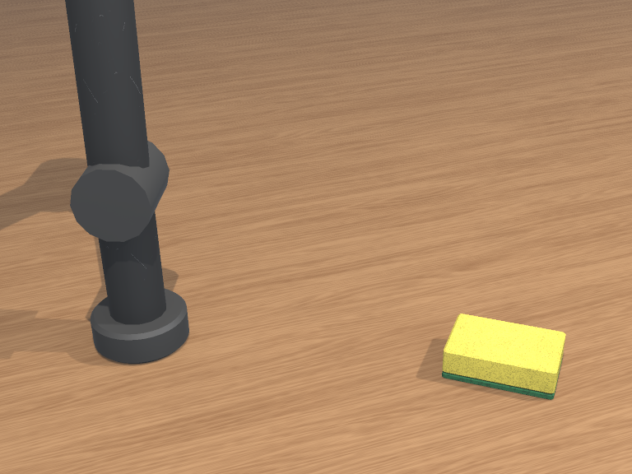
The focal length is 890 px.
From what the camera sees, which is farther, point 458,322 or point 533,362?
point 458,322

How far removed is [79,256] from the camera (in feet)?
3.502

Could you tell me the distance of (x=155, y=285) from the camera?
867 mm

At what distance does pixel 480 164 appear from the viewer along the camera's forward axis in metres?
1.277

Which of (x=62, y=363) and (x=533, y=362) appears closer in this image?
(x=533, y=362)

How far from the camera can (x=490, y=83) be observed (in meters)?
1.585

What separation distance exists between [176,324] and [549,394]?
36.1cm

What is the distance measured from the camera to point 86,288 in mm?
1003

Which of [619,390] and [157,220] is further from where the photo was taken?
[157,220]

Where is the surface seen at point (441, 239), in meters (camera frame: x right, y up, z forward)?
(0.153, -0.003, 1.086)

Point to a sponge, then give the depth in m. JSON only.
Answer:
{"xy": [504, 355], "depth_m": 0.821}

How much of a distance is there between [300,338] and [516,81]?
864 millimetres

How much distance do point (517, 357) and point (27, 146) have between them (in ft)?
2.861

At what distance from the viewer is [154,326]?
0.871 m

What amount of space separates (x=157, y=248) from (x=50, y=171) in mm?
496

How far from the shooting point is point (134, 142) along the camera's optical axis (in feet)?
2.600

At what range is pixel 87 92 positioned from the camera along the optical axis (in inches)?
30.09

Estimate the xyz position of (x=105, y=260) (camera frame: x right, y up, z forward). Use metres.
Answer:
(-0.200, -0.022, 0.849)
